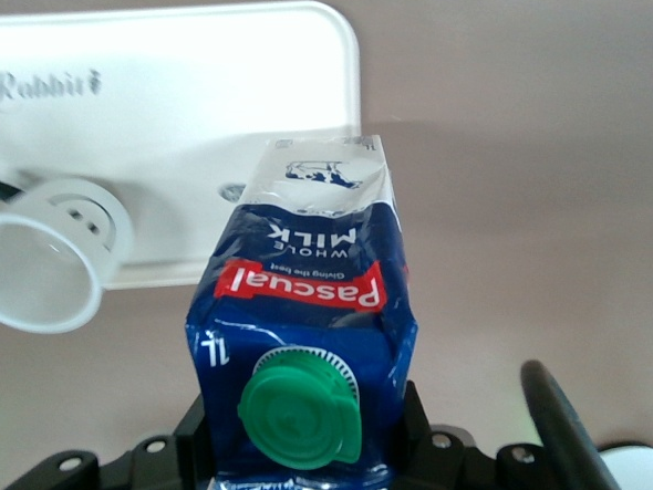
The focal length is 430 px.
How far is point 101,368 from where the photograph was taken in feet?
1.530

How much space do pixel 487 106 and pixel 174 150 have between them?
0.255 metres

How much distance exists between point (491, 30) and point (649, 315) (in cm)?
36.0

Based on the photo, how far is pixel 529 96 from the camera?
1.108ft

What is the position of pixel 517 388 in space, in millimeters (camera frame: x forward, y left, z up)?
(505, -229, -172)

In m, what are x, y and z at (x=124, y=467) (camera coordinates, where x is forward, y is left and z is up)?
(0.113, 0.053, -0.058)

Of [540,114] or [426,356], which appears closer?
[540,114]

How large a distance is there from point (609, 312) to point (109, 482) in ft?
1.634

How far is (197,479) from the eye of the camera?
0.121 m

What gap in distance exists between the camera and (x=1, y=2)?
11.68 inches

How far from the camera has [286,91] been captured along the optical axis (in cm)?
32.4

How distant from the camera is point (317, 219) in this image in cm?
17.7

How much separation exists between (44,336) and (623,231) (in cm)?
58.6

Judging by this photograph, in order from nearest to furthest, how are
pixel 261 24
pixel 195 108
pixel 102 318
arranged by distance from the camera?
pixel 261 24
pixel 195 108
pixel 102 318

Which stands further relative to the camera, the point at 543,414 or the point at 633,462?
the point at 633,462

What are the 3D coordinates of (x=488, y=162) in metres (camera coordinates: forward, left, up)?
(0.364, -0.140, 0.072)

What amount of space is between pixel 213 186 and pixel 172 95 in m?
0.077

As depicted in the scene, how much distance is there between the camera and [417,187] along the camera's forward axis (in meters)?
0.373

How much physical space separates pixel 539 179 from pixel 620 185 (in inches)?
3.06

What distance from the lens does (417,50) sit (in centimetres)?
31.9

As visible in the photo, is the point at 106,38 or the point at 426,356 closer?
the point at 106,38

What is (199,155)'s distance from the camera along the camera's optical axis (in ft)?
1.142

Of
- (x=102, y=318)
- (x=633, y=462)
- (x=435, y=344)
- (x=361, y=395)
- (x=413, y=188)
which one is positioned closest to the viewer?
(x=361, y=395)
